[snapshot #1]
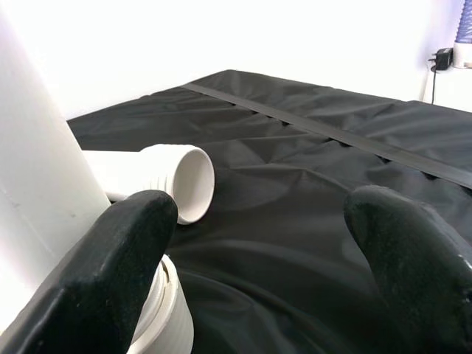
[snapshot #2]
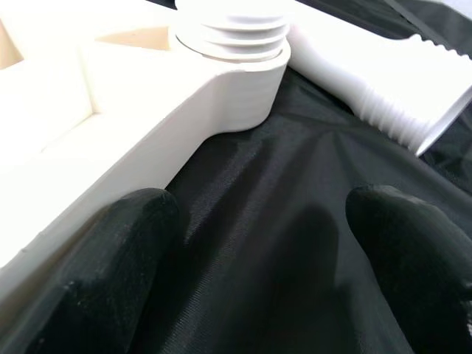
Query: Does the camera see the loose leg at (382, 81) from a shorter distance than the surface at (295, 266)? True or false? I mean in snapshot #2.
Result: False
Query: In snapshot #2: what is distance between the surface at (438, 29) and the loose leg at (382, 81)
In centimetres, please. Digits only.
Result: 21.9
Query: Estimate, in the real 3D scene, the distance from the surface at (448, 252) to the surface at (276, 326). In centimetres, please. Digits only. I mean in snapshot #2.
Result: 5.2
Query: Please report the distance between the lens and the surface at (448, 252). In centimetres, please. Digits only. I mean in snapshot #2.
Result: 6.0
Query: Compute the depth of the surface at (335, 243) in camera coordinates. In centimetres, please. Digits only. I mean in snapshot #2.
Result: 11.3
